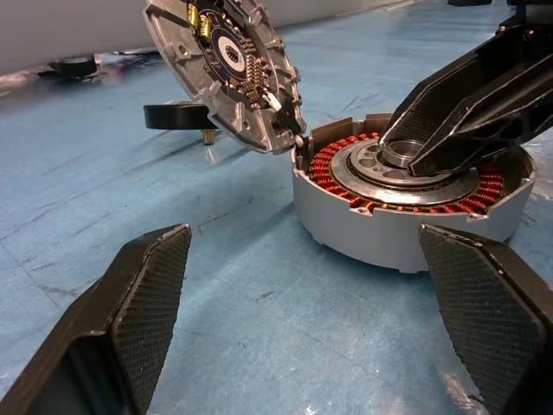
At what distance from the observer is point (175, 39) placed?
11.0 cm

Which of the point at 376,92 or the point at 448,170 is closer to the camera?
the point at 448,170

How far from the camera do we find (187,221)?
170mm

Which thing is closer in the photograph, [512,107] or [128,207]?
[512,107]

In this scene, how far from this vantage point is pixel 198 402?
9.7 cm

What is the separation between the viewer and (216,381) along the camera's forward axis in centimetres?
10.1

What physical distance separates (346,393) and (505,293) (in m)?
0.05

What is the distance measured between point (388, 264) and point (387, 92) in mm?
243

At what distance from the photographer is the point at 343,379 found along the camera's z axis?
0.10 meters

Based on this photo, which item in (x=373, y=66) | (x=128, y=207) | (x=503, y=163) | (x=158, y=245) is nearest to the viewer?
(x=158, y=245)

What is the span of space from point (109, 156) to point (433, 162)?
0.21 metres

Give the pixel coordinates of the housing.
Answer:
(381,246)

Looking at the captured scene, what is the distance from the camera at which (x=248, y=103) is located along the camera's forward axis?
142mm

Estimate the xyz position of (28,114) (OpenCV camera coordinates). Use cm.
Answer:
(-25.5, -9.8, 34.3)

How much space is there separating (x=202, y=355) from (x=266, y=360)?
0.02 metres

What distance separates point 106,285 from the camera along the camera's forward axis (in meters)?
0.07

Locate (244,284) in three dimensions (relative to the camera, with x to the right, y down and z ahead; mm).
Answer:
(-13, 29, 133)

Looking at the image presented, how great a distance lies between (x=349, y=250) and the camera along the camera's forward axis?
12.7 cm
